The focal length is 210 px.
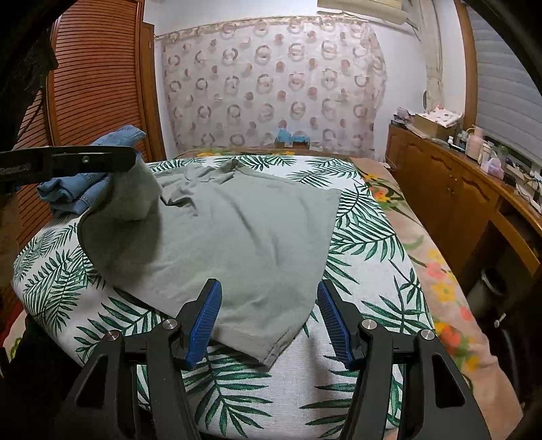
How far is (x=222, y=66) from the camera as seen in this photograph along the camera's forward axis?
156.3 centimetres

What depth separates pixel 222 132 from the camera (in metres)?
1.986

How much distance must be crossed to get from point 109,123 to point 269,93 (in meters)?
1.443

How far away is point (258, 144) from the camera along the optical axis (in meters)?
2.012

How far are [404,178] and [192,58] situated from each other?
230.6cm

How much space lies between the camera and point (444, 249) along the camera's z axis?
996 millimetres

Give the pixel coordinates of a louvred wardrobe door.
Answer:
(97, 74)

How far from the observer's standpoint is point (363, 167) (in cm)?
120.3

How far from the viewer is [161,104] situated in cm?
179.6

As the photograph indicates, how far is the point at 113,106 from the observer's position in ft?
2.597

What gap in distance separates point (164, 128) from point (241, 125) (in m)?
0.870

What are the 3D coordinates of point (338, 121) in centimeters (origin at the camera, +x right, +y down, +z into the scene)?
(67.2, -104.7, 173.2)

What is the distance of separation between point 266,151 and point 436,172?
1.188 m

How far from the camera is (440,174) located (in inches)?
39.47

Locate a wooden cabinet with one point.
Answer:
(450, 190)

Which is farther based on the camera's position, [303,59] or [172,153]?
[172,153]

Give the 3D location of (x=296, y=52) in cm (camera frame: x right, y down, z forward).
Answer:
(27.5, -165.0, 141.8)

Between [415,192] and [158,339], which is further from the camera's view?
[415,192]

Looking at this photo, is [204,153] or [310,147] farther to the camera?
[310,147]
